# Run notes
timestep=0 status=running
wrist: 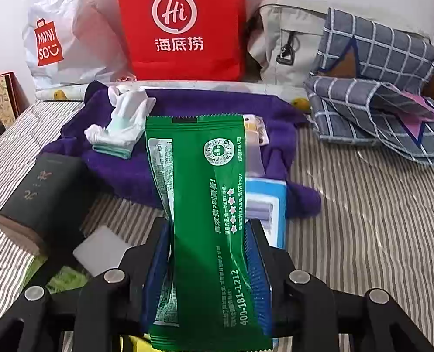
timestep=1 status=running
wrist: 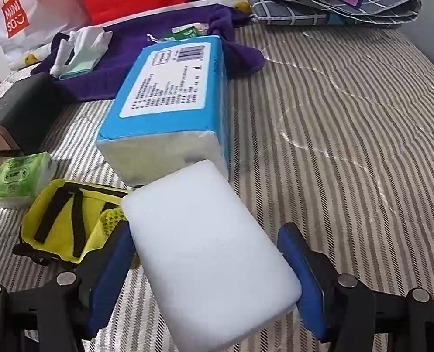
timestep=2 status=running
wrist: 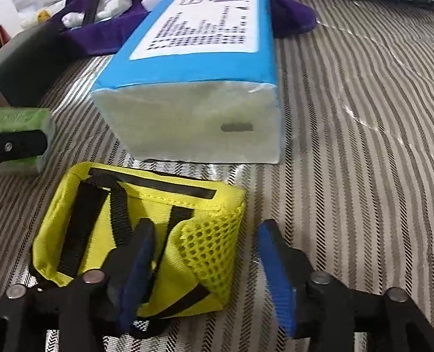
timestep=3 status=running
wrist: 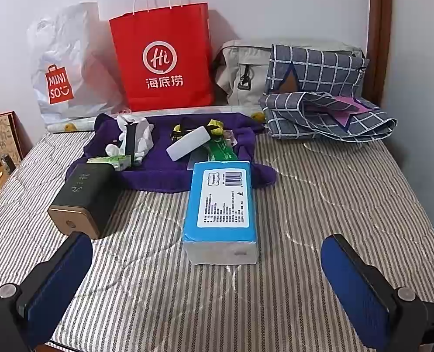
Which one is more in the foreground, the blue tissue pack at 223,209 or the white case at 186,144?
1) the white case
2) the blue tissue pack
2)
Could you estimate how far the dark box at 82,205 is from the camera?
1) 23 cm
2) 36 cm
2)
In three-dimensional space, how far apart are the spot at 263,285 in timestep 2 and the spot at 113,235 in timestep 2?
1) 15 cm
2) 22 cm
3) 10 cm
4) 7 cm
4)
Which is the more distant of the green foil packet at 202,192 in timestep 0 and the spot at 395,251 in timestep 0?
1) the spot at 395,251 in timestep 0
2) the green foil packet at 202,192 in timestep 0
1)
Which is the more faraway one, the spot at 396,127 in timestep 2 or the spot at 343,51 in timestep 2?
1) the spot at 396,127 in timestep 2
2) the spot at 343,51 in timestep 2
2)
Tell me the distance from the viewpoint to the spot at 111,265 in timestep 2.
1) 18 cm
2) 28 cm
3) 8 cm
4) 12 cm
3)
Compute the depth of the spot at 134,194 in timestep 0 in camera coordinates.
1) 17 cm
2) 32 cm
2)
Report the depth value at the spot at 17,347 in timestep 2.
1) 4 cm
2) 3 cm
1)
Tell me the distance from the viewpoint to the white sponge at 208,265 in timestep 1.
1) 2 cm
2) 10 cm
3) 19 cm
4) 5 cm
2)
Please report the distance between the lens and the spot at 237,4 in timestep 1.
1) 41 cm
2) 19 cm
1)
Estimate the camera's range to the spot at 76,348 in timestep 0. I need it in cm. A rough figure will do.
5 cm
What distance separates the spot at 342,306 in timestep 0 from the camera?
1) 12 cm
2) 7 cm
2)
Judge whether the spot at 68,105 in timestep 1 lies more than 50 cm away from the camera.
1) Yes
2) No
2)
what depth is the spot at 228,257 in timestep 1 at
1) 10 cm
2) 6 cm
1)
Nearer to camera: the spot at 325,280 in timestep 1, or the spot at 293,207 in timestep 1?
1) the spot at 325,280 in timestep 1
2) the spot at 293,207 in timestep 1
1)
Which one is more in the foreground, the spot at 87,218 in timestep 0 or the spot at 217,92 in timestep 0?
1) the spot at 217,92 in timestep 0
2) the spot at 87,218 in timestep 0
2)
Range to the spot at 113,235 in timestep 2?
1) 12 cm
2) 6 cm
1)
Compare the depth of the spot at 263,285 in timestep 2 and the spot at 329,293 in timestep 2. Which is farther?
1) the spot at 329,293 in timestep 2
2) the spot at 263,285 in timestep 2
2)
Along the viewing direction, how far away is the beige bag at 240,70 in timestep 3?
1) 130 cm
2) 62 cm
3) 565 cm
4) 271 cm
2)
